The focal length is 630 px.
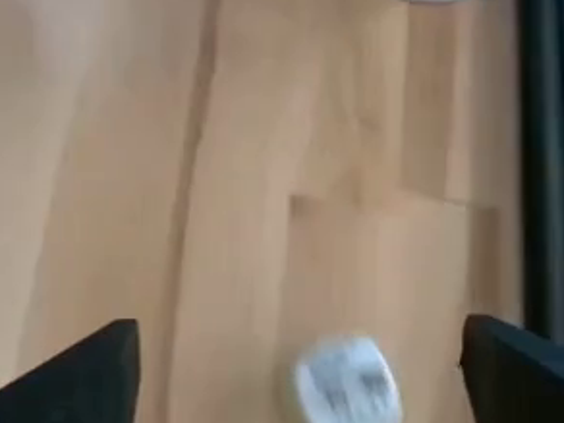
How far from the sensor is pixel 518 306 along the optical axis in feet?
0.829

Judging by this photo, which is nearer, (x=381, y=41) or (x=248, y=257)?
(x=248, y=257)

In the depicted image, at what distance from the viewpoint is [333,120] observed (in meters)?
0.262

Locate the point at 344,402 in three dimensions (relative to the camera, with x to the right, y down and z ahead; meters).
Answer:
(0.019, 0.059, 0.191)

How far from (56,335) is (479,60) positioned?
21.1cm

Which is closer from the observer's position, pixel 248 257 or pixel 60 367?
pixel 60 367

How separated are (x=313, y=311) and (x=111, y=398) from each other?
15.3 centimetres

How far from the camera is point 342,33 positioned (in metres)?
0.276

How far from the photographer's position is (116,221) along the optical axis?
0.230 meters

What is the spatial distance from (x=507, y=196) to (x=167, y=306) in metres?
0.148

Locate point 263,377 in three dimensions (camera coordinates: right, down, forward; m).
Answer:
(-0.007, 0.059, 0.223)

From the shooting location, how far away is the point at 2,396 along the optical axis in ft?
0.242

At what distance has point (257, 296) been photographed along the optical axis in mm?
232

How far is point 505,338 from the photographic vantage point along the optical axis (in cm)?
9.5

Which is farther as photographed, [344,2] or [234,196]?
[344,2]

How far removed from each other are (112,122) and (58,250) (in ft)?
0.176

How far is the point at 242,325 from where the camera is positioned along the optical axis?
22.8cm
